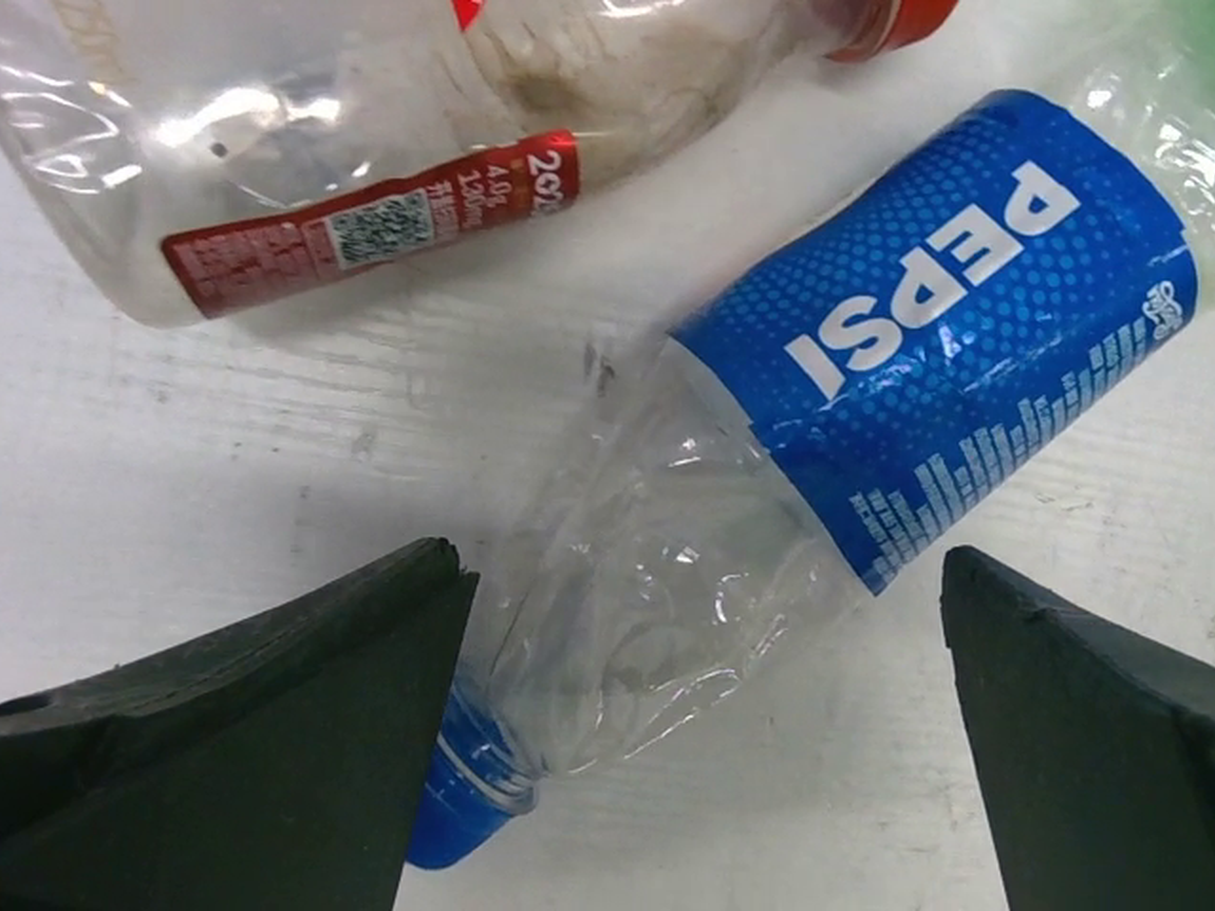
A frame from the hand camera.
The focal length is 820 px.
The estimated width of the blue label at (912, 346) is 5 centimetres.
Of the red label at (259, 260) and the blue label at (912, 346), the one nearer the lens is the red label.
